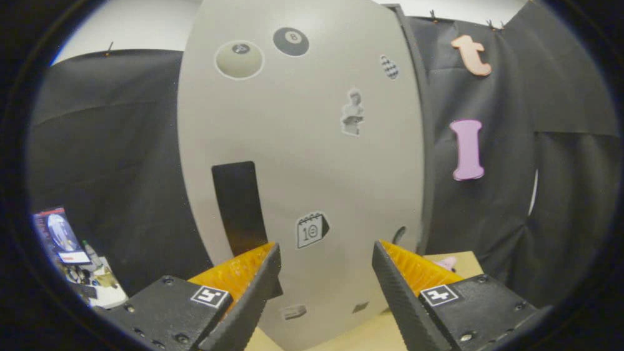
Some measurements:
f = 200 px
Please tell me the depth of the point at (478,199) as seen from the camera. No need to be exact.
73 cm
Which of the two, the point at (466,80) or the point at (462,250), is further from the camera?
the point at (462,250)
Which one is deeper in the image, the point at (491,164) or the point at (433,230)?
the point at (433,230)
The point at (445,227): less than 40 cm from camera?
no
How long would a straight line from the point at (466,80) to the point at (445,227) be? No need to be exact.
83 cm
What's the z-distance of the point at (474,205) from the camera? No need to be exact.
75 cm
